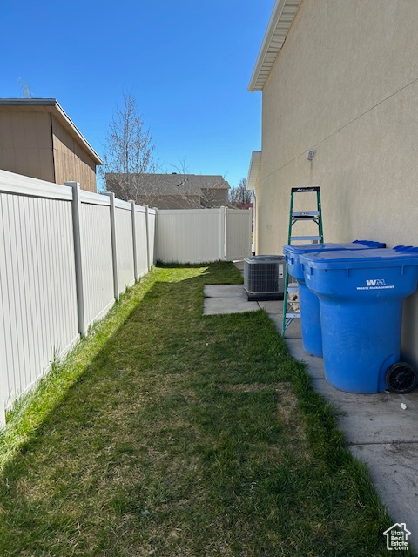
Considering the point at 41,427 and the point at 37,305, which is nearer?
the point at 41,427

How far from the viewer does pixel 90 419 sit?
9.58 ft

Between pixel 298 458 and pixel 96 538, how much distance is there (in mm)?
1249

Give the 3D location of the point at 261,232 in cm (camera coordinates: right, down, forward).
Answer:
(164, -142, 1143)

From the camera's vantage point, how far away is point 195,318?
5.81 meters

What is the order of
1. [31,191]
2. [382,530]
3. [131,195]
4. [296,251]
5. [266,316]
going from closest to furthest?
[382,530], [31,191], [296,251], [266,316], [131,195]

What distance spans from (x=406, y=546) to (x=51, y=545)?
162 cm

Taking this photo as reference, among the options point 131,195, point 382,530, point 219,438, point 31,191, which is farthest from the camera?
point 131,195

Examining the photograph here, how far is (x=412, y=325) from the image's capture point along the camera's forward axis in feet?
10.7

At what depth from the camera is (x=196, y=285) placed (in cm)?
896

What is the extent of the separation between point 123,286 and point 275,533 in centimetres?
596

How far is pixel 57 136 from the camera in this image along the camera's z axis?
31.1 feet

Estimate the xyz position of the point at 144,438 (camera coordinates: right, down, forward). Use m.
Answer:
(-0.47, 1.15, 2.64)

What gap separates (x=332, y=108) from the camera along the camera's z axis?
5.02 metres

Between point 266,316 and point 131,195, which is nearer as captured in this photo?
point 266,316

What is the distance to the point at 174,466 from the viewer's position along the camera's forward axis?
2307 mm

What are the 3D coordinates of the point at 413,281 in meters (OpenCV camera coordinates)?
(1.64, 0.02, 2.96)

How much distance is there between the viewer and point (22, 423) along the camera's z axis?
8.95ft

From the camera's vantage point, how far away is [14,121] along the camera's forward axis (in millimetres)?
9031

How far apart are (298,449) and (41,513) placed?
1554mm

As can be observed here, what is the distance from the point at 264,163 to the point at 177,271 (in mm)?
4158

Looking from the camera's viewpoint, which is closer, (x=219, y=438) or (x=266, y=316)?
(x=219, y=438)

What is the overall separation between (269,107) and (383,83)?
660 centimetres
